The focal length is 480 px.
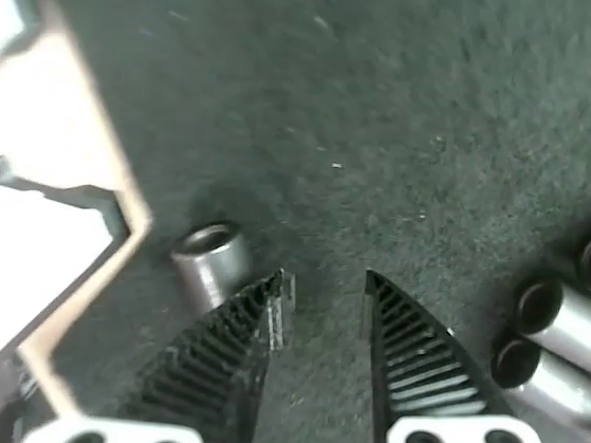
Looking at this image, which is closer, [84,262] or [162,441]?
[162,441]

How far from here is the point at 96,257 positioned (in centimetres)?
14.5

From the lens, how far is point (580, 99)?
0.403ft

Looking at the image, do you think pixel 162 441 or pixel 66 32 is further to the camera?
pixel 66 32

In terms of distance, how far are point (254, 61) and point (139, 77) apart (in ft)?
0.099

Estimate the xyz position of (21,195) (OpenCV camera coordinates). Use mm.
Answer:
(-77, -7, 136)

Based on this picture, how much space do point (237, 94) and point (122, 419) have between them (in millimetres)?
81

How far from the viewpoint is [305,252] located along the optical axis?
14.4 cm

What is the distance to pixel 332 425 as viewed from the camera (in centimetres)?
17.2

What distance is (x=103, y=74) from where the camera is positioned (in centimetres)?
12.5

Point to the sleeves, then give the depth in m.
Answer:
(580, 331), 0.130 m

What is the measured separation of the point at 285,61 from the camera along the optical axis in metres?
0.122

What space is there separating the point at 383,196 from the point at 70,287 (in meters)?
0.098

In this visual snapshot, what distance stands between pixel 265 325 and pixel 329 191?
0.139ft

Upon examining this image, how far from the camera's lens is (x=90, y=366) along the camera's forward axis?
163mm

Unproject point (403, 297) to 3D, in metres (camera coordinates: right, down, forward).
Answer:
(0.026, 0.019, 0.117)

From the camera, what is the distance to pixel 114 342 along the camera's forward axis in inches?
6.25
